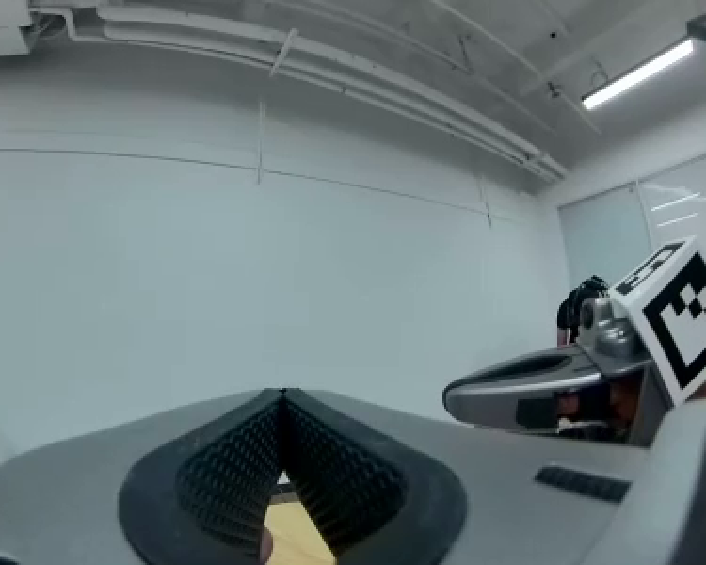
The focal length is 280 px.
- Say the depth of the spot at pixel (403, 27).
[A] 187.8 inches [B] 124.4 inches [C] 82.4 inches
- [C]
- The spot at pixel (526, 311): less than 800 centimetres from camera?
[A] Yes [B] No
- [A]
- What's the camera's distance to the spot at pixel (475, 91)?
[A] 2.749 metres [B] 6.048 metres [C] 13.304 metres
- [A]
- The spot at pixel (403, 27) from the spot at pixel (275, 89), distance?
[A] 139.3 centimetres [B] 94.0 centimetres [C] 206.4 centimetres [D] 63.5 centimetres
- [A]
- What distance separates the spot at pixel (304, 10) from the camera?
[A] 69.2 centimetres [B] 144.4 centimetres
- [B]
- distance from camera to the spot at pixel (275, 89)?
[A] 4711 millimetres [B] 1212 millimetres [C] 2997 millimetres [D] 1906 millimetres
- [D]
